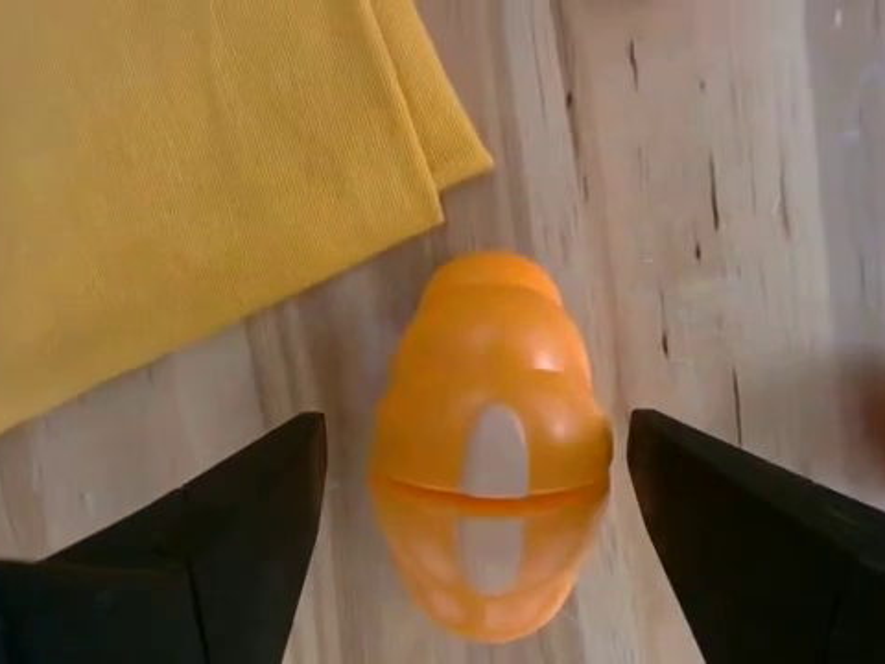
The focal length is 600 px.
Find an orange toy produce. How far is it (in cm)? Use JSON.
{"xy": [493, 452], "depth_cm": 9.2}
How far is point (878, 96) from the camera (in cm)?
11.3
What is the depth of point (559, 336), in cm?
10.0
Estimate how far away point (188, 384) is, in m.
0.125
